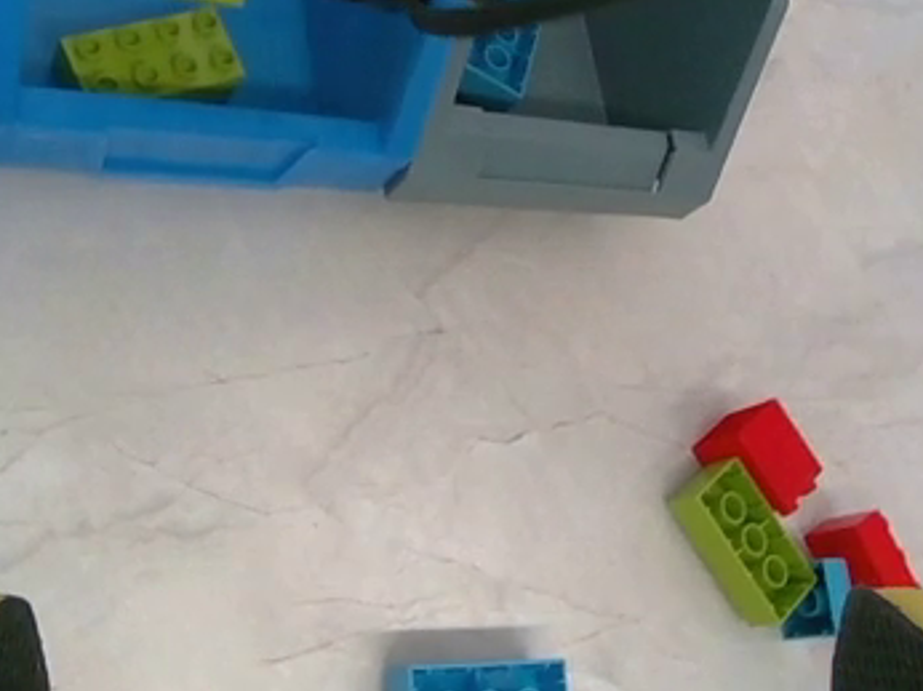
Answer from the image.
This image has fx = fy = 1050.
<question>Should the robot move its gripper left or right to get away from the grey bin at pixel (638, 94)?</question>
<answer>left</answer>
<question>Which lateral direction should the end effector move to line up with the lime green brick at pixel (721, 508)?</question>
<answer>right</answer>
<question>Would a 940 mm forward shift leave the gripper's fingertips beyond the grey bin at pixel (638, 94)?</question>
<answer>Yes.</answer>
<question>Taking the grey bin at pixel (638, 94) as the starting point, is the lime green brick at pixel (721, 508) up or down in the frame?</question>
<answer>down</answer>
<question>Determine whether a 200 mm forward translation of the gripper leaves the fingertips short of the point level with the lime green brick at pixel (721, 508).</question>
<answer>Yes.</answer>
